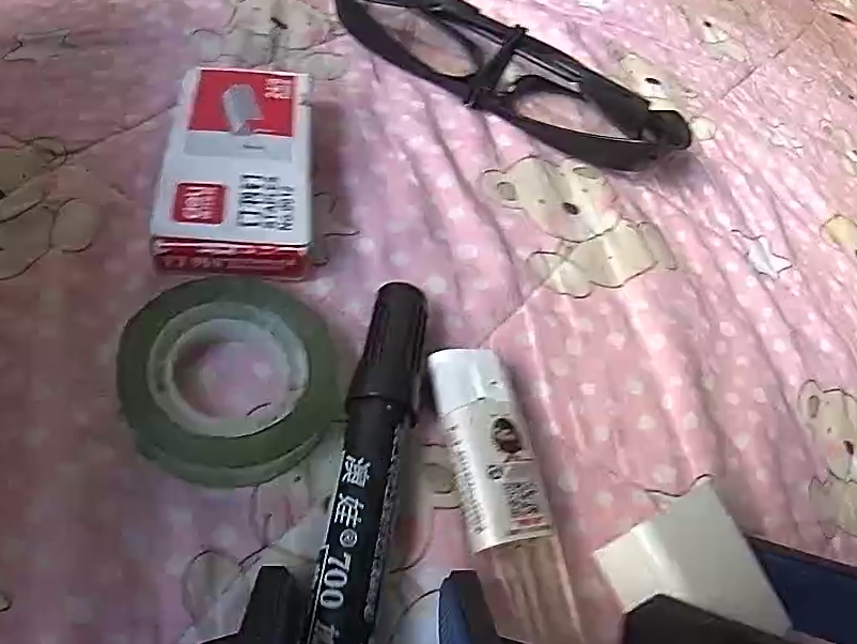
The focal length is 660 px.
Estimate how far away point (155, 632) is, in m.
0.12
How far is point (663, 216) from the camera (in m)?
0.21
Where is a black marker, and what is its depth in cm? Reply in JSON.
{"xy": [351, 537], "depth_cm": 12.4}
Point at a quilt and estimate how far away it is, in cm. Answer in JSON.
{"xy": [738, 291], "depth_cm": 20.1}
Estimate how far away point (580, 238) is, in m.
0.19
